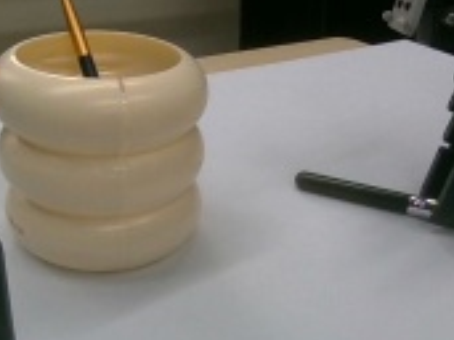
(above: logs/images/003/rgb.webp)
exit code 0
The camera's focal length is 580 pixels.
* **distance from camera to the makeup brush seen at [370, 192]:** 0.36 m.
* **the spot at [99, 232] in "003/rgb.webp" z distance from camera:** 0.27 m.
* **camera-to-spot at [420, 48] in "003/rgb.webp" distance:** 0.71 m.
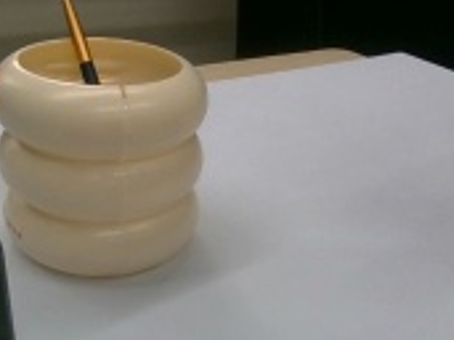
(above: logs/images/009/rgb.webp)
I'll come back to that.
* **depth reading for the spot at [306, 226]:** 0.35 m.
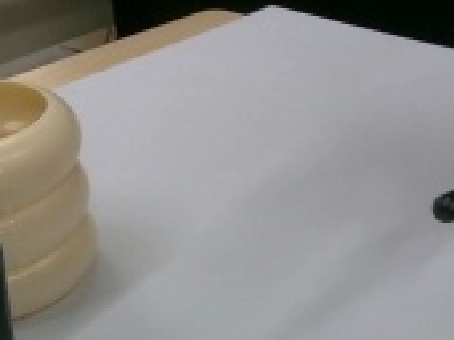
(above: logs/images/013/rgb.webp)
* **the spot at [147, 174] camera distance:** 0.42 m.
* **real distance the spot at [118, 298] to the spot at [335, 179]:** 0.18 m.
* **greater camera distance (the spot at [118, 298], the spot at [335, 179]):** The spot at [335, 179].
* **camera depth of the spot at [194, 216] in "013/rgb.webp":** 0.37 m.
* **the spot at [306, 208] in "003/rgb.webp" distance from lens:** 0.36 m.
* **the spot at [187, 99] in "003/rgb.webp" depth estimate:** 0.27 m.
